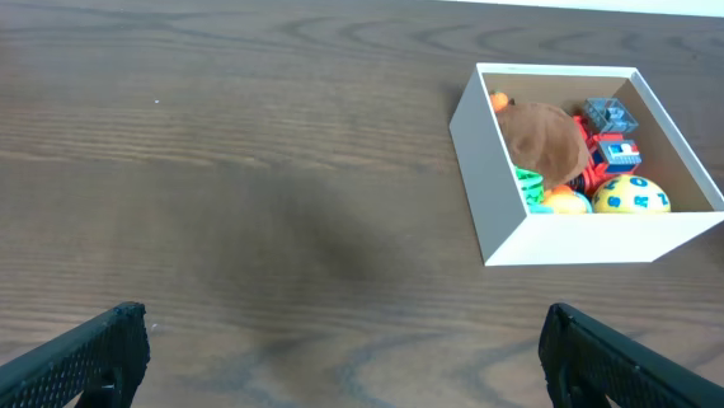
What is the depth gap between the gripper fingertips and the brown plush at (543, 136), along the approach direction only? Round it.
Still 32 cm.

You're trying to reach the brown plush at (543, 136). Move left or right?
Looks like right.

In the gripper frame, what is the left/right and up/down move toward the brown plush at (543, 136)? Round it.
Shift 20 cm right and 7 cm down.

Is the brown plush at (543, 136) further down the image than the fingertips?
No.

